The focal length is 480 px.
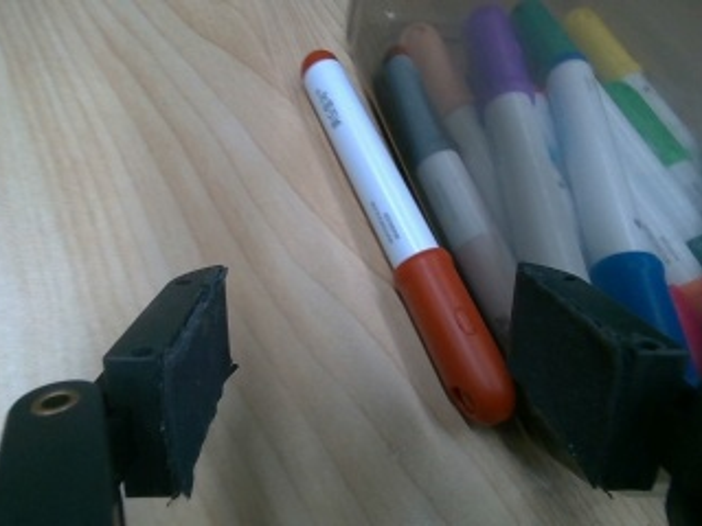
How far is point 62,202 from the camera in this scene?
0.420 ft

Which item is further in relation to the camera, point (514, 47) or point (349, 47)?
point (349, 47)

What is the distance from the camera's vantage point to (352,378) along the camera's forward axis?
12.6 cm

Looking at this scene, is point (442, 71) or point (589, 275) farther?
point (442, 71)

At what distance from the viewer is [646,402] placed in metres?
0.067

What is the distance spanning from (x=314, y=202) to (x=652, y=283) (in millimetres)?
95

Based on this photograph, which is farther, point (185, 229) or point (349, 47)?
point (349, 47)

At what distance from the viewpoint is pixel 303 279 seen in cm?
13.6

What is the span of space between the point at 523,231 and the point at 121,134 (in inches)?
4.83

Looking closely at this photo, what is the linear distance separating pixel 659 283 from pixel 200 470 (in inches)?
4.77

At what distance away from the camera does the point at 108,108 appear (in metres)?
0.148

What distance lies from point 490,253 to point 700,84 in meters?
0.208

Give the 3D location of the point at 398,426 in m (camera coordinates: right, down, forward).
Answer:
(0.012, 0.042, 0.123)

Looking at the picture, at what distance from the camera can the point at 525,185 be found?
13.5 cm

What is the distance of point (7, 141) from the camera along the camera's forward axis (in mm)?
133

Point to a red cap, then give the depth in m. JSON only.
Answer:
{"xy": [453, 332], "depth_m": 0.125}

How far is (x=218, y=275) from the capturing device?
8.8 cm

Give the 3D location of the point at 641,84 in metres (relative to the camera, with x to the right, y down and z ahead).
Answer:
(0.123, -0.076, 0.206)
